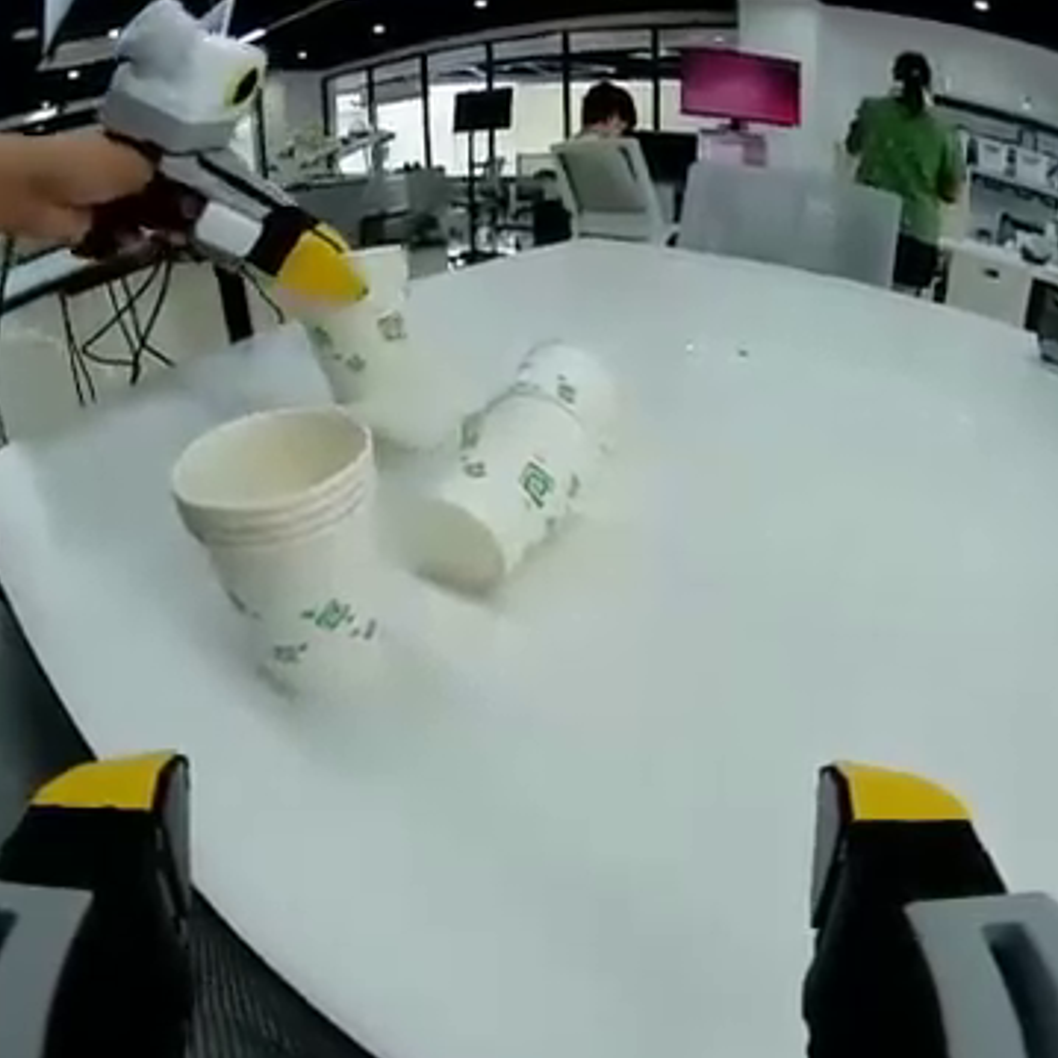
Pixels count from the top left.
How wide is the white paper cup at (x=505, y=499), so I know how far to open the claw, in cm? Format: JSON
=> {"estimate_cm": 5.6}
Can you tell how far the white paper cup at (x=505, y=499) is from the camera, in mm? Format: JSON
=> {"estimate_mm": 273}
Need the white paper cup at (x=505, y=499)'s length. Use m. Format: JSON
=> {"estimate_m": 0.102}
